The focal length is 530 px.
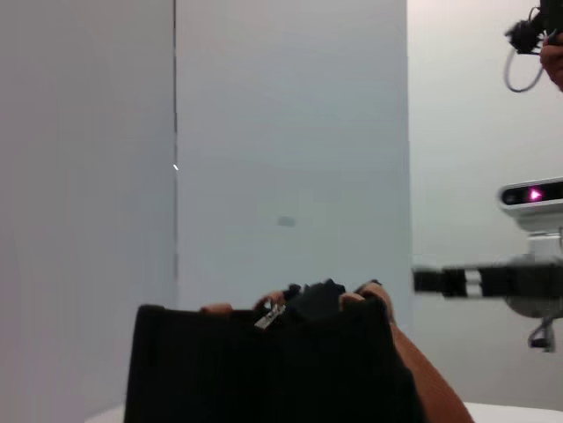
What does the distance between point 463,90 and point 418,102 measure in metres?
0.168

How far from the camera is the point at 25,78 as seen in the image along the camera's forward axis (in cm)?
69.5

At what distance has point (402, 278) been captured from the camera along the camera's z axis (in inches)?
30.59

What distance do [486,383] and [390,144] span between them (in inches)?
49.80

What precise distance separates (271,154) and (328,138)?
0.092m

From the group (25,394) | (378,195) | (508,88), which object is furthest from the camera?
(508,88)

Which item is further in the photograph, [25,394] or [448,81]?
[448,81]

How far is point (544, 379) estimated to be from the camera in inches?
67.97

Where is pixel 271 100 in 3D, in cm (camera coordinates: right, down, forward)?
(-0.7, -17.8, 84.0)

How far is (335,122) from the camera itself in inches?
32.17

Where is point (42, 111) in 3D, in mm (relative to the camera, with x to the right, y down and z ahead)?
(-306, -135, 711)

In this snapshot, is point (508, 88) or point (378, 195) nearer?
point (378, 195)

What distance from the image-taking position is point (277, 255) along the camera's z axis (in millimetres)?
826

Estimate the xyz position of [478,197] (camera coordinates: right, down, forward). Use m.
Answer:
(0.758, -0.060, 2.013)

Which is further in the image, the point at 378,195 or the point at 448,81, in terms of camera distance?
the point at 448,81

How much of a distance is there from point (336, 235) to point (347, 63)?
26.3 centimetres

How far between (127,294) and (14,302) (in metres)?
0.171

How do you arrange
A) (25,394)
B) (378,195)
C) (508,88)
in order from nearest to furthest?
(25,394), (378,195), (508,88)

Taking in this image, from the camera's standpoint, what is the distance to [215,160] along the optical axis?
0.852 m

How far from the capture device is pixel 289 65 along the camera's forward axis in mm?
837

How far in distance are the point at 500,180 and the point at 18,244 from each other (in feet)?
5.776

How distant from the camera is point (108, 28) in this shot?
2.627 feet

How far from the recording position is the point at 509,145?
2.001 meters
